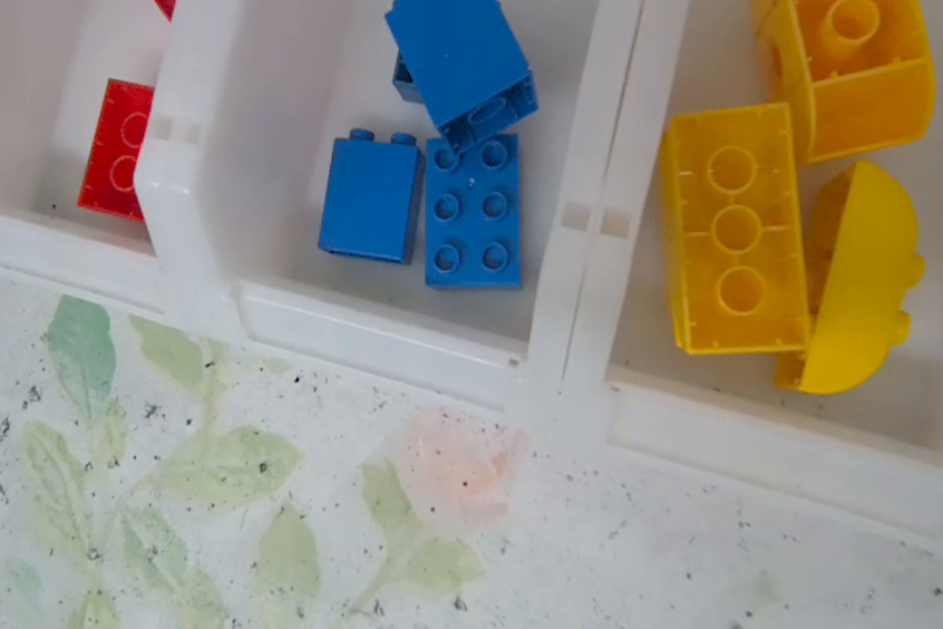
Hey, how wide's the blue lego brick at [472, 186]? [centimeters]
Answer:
3.2 cm.
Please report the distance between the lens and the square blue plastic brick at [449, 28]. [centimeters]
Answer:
22.2 cm.
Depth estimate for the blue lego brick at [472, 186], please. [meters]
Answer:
0.252 m.
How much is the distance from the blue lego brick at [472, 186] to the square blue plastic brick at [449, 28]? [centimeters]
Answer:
5.2 cm.
